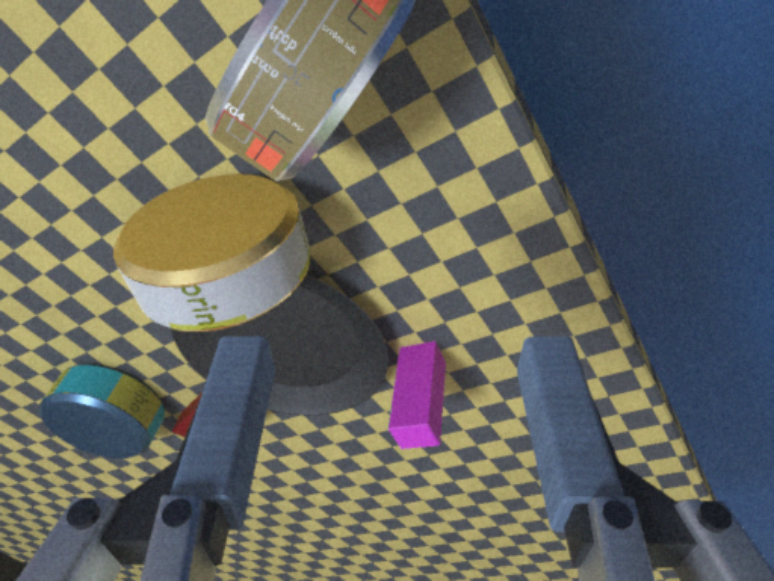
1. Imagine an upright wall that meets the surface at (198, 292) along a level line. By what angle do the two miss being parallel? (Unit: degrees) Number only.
75
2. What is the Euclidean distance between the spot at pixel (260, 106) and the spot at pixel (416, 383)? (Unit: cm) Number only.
20.4
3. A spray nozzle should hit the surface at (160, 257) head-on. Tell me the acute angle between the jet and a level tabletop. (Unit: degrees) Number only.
0
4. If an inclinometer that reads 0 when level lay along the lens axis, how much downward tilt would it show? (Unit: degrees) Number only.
47
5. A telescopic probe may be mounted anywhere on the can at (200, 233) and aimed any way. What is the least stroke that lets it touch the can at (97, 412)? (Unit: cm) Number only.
16.7
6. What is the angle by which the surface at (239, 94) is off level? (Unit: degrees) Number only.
4
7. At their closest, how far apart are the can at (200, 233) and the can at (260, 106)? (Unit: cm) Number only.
2.7
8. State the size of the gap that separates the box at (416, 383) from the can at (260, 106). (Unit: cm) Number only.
15.9
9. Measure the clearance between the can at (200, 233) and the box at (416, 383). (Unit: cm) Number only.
10.3
